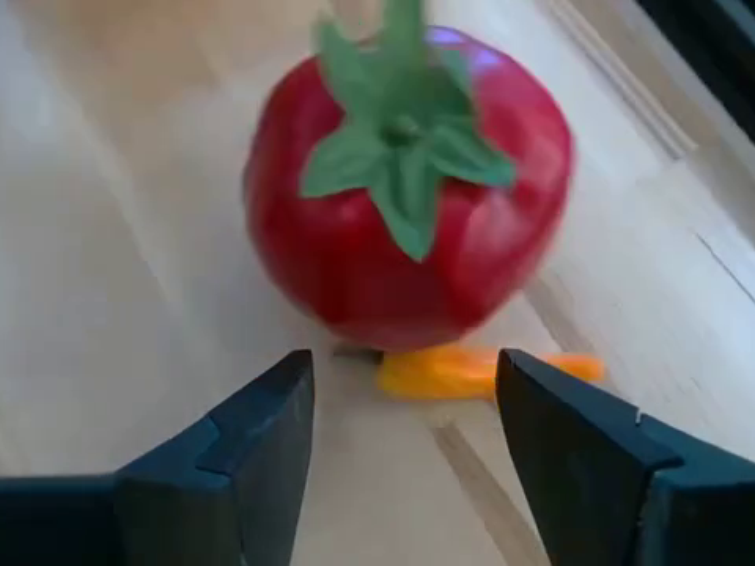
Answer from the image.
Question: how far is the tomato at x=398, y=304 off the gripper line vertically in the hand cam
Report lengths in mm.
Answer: Up 20 mm

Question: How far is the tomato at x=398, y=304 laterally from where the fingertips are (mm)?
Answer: Left 5 mm

